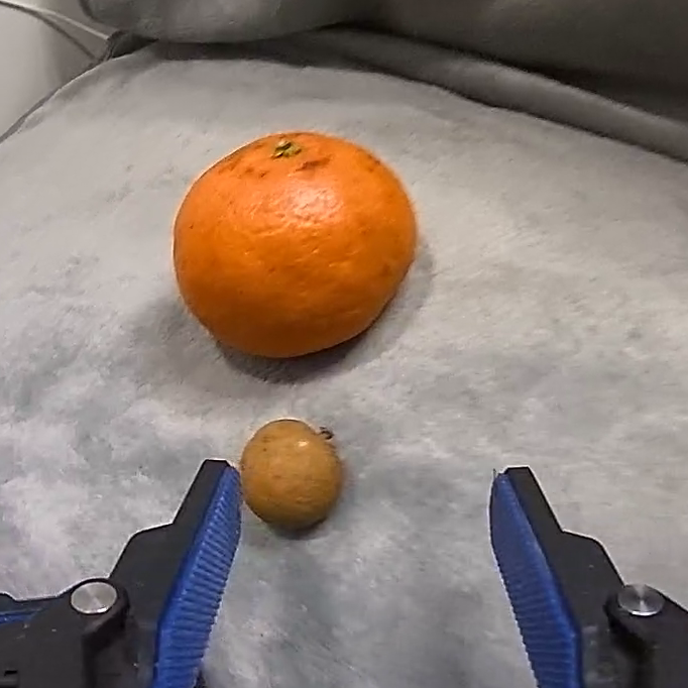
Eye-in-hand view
Question: Would the large orange seen at <295, 247> go between two walls 13 cm apart? Return a boolean.
Answer: true

Question: Find the small brown fruit. Give the pixel, then the depth in centimetres.
Answer: <290, 476>, 15 cm

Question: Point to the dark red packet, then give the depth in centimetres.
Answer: I don't see the dark red packet anywhere in the frame.

